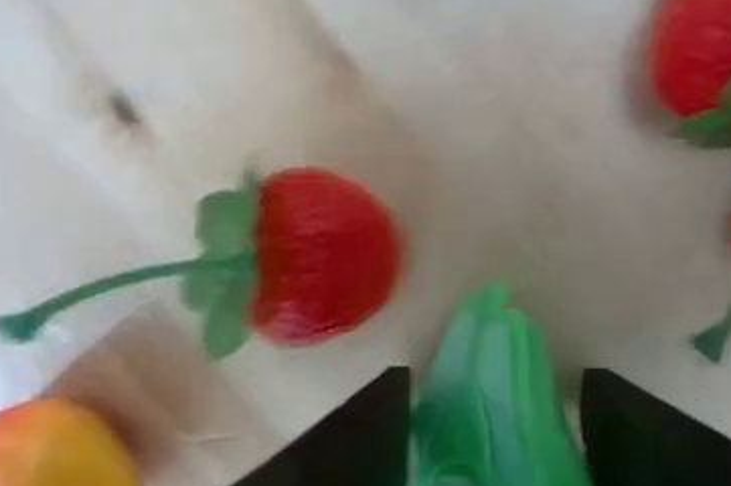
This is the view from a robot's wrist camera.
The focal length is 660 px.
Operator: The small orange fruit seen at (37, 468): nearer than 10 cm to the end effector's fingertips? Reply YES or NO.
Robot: YES
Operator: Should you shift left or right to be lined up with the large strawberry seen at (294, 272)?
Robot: left
